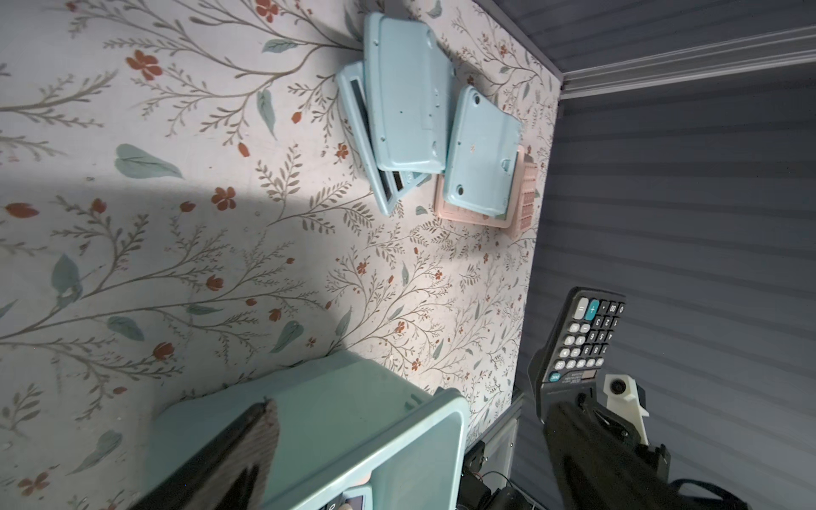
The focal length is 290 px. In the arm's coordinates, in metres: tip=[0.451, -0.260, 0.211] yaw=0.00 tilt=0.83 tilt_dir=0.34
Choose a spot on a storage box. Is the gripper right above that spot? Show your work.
Storage box: at (353, 406)
Where the gripper would land: (233, 285)
Offset right in the image ≈ 0.043 m
Offset up in the image ≈ -0.074 m
Image right, in the arm's axes = (cos(yaw), sin(yaw)) = (cos(0.00), sin(0.00)) = (1.000, 0.000)
Image up, in the arm's axes = (-sin(yaw), cos(yaw)) = (0.000, 1.000)
Move = offset right × image right + offset up × image up = 0.043 × (1.000, 0.000) + (-0.074) × (0.000, 1.000) = (0.043, -0.074) m
Goal = tip + move = (0.451, -0.260) + (0.043, -0.074) = (0.494, -0.334) m
Length of the move = √(0.043² + (-0.074)²) = 0.086 m
Lined up (within 0.02 m)? 0.086 ≥ 0.02, so no
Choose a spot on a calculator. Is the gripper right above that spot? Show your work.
Calculator: at (582, 336)
Where the gripper would land: (233, 285)
Offset right in the image ≈ 0.289 m
Offset up in the image ≈ -0.085 m
Image right, in the arm's axes = (cos(yaw), sin(yaw)) = (cos(0.00), sin(0.00)) = (1.000, 0.000)
Image up, in the arm's axes = (-sin(yaw), cos(yaw)) = (0.000, 1.000)
Move = offset right × image right + offset up × image up = 0.289 × (1.000, 0.000) + (-0.085) × (0.000, 1.000) = (0.289, -0.085) m
Goal = tip + move = (0.451, -0.260) + (0.289, -0.085) = (0.740, -0.345) m
Length of the move = √(0.289² + (-0.085)²) = 0.301 m
Lined up (within 0.02 m)? 0.301 ≥ 0.02, so no
